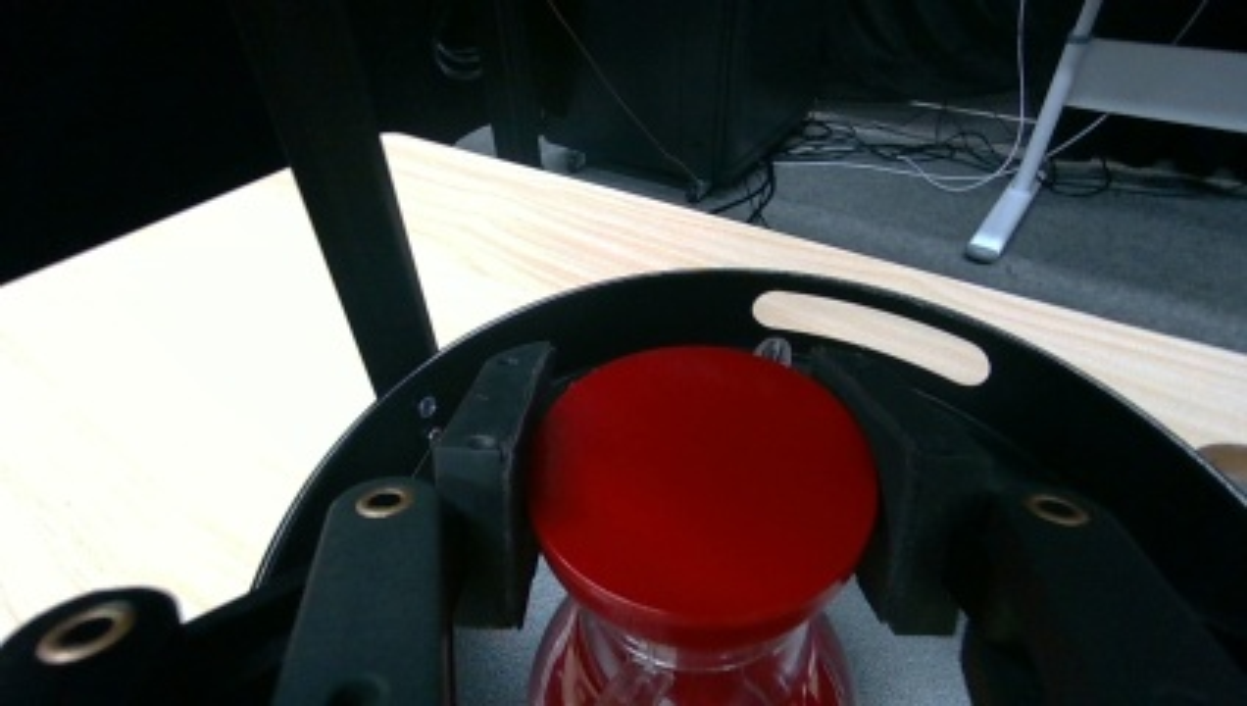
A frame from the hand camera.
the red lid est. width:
39 millimetres.
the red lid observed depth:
73 millimetres.
